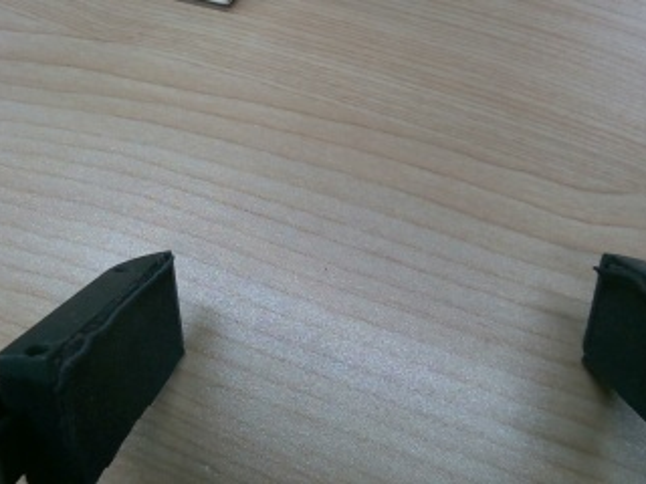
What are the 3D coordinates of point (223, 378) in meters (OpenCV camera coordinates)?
(-0.022, 0.030, 0.097)

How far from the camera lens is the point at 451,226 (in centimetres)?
10.9

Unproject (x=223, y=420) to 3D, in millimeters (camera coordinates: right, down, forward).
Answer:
(-21, 37, 93)

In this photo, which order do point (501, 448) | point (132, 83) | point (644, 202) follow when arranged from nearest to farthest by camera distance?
point (501, 448), point (644, 202), point (132, 83)

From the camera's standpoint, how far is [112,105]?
0.133m

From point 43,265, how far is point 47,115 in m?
0.050

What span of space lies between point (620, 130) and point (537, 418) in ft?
0.280

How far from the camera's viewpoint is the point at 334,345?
98 mm

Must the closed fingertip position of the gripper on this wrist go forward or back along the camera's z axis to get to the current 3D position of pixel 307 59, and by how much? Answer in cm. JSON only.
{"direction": "forward", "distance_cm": 2.6}

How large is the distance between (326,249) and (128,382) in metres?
0.054

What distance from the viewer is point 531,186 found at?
113mm

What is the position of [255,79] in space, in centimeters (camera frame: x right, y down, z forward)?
(-2.0, -5.0, 13.5)

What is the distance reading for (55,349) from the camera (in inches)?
2.22

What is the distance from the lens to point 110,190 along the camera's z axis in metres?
0.119

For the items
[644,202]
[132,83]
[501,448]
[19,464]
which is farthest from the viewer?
[132,83]

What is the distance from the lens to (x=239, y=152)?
12.3 centimetres

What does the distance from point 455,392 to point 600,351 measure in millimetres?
30

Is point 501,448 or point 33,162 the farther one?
point 33,162

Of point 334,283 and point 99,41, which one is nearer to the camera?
point 334,283

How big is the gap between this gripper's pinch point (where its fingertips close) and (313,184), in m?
0.028

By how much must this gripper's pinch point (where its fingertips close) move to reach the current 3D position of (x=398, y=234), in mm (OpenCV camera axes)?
(5, -8, -3)

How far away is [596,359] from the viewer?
85mm

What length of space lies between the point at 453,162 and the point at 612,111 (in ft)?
0.170

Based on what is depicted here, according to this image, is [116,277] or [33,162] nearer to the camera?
[116,277]

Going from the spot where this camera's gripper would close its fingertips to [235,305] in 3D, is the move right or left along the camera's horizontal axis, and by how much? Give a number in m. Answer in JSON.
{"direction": "left", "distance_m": 0.034}

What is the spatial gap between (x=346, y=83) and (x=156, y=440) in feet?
0.349

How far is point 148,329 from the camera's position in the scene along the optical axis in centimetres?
7.5
